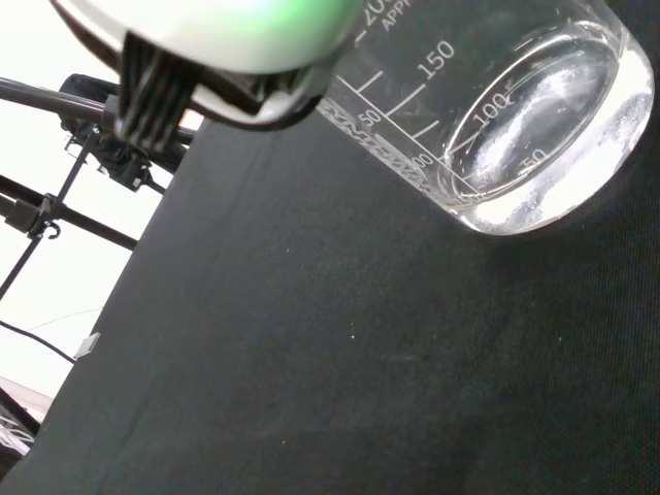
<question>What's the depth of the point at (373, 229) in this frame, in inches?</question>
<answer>9.4</answer>
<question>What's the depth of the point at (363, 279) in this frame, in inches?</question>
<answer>8.9</answer>
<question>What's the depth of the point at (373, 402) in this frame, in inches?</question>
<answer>7.2</answer>
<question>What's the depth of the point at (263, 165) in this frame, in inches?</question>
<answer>16.1</answer>
